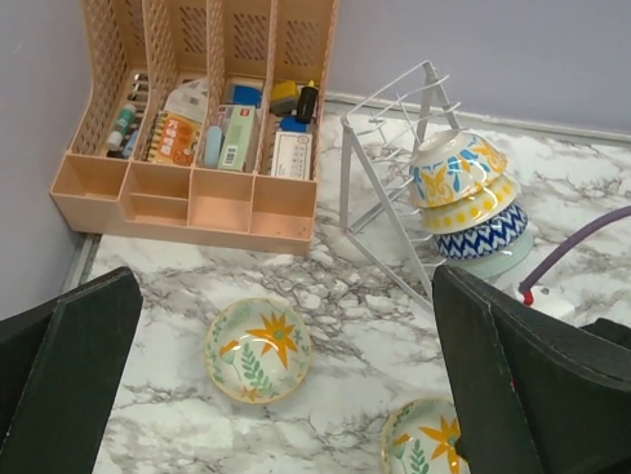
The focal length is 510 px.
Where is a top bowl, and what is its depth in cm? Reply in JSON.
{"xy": [456, 162], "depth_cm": 55.2}
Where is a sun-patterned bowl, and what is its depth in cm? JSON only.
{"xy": [258, 342], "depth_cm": 61.4}
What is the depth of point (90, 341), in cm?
11.7
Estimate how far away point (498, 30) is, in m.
0.74
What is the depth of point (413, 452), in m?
0.58
